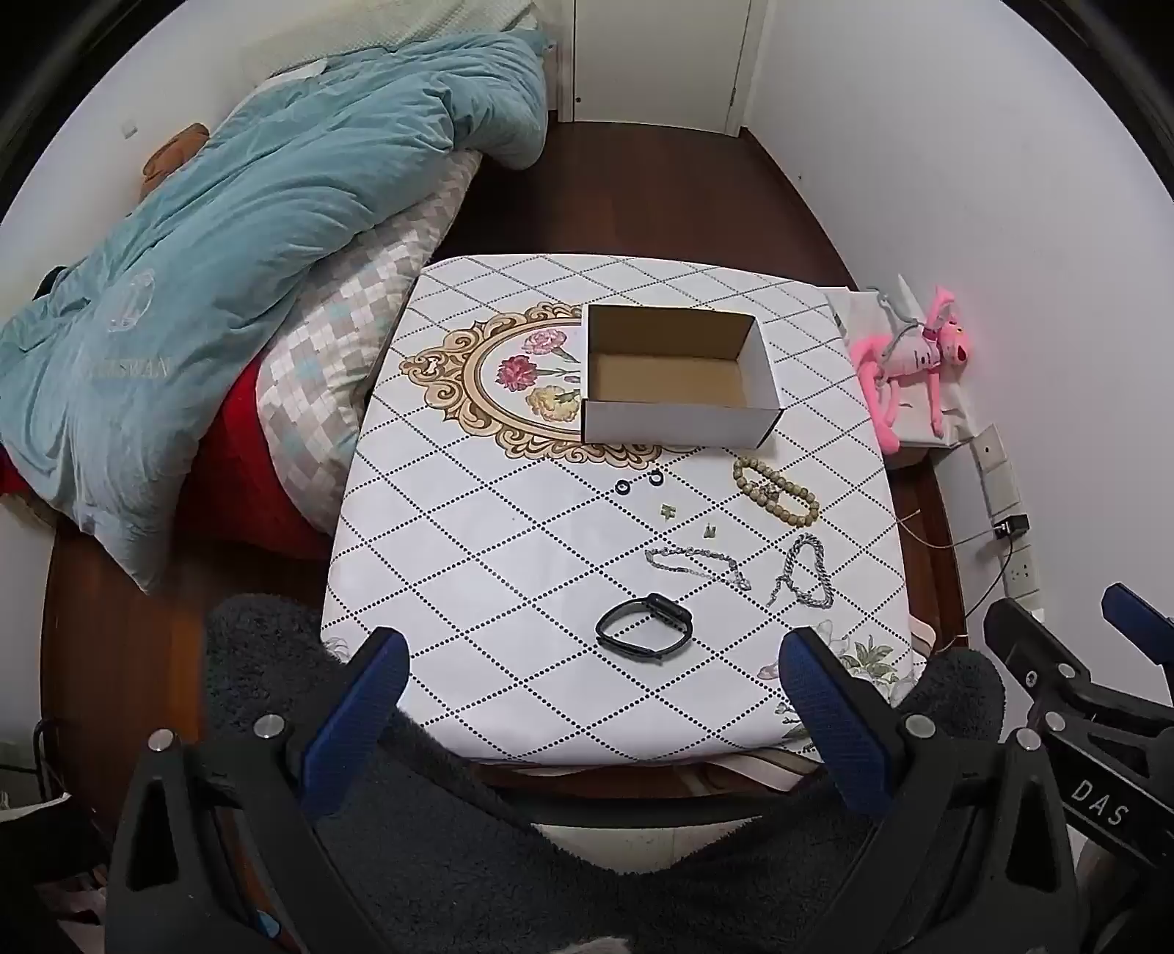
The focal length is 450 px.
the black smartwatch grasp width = 5.3 cm
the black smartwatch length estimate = 7.6 cm
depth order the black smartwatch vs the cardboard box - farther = the cardboard box
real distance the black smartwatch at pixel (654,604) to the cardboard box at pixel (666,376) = 23.8 cm
